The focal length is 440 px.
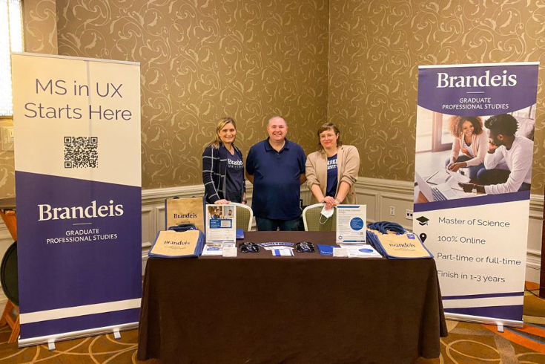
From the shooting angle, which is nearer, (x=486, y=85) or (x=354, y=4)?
(x=486, y=85)

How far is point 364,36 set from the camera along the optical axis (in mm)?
5012

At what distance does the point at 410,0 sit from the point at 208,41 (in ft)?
7.03

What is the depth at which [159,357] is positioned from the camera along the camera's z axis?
2.37 m

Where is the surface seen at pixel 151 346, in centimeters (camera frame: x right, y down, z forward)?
(-65, 89, 238)

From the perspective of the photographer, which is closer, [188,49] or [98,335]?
[98,335]

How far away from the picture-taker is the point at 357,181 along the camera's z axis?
5.21 metres

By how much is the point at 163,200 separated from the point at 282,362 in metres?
2.21

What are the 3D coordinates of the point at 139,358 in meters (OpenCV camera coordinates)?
(-0.71, 0.94, 2.34)

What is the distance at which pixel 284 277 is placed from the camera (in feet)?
7.69

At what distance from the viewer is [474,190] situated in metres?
3.05

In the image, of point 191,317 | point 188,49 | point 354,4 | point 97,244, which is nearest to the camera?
point 191,317

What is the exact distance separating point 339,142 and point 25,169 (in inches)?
91.9

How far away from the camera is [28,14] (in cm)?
308

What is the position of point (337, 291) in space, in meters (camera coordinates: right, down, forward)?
(0.35, 0.59, 2.36)

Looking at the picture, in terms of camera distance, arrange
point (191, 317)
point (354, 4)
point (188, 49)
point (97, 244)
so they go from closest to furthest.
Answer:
point (191, 317) → point (97, 244) → point (188, 49) → point (354, 4)

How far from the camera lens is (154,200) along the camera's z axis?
4113 mm

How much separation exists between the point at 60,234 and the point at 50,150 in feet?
1.73

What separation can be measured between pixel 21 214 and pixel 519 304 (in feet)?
10.9

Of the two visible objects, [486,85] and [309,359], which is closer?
[309,359]

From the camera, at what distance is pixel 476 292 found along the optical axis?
313 cm

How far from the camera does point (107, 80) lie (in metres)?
2.79

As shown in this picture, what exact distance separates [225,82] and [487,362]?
3303mm
